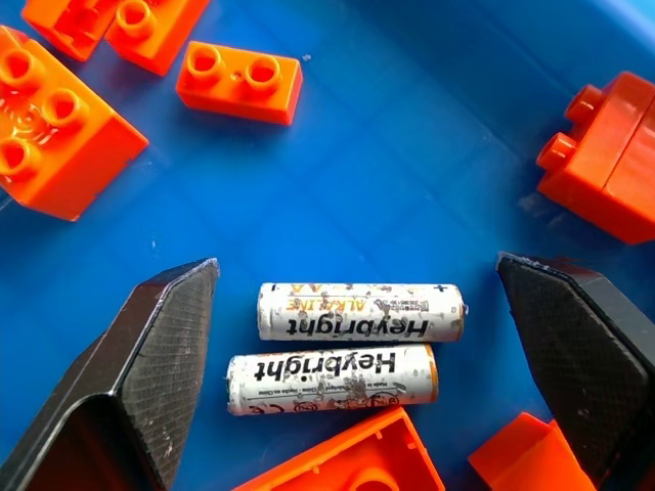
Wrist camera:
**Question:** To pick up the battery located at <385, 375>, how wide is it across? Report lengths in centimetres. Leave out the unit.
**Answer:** 1.3

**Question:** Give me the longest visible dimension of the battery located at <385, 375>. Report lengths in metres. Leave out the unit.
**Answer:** 0.048

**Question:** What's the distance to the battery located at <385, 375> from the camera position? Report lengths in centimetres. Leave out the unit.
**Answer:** 9.1

